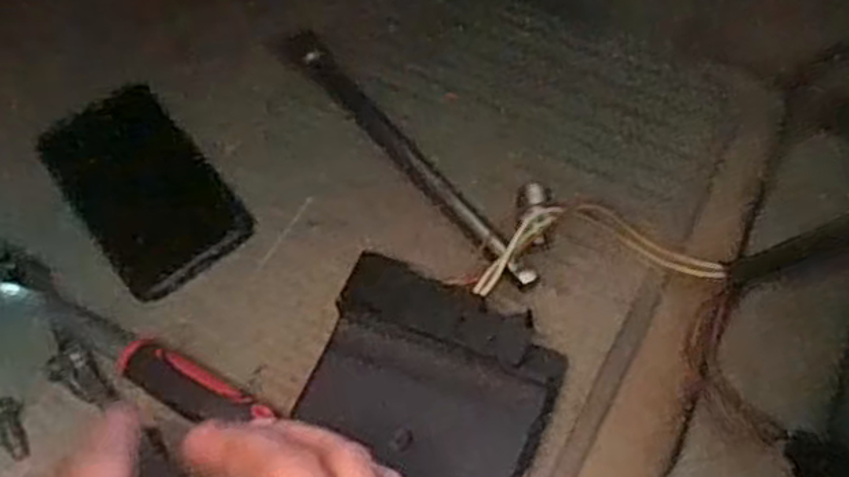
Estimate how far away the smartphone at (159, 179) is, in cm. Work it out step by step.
Opposite edges: (85, 105), (202, 273)
True size across the line of sight ≈ 13.0 cm
Size in the image = √((202 − 85)² + (273 − 105)²) = 205 px
Focal length ≈ 930 px
Depth = focal length × true size / size in the image = 930 × 13.0 / 205 = 59.0 cm
